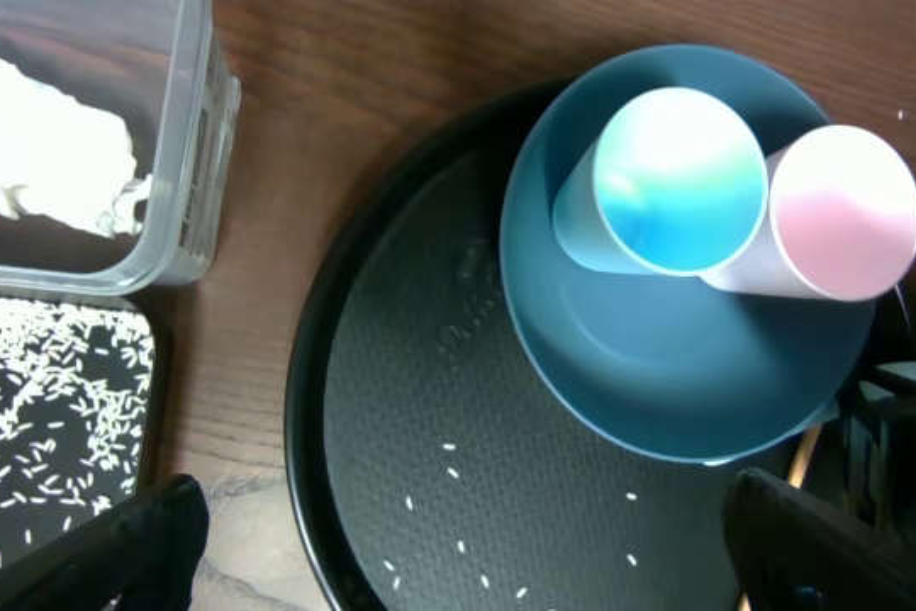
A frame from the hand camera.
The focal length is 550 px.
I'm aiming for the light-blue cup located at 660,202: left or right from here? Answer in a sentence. It's right for the light-blue cup located at 660,202.
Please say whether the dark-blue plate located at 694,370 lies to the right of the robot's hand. Yes.
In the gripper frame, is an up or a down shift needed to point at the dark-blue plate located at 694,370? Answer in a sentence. Move the gripper down.
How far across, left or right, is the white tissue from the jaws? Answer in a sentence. It's 17.7 cm to the left.
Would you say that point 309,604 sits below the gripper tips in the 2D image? Yes.
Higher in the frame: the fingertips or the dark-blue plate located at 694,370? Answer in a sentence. The dark-blue plate located at 694,370 is higher in the frame.
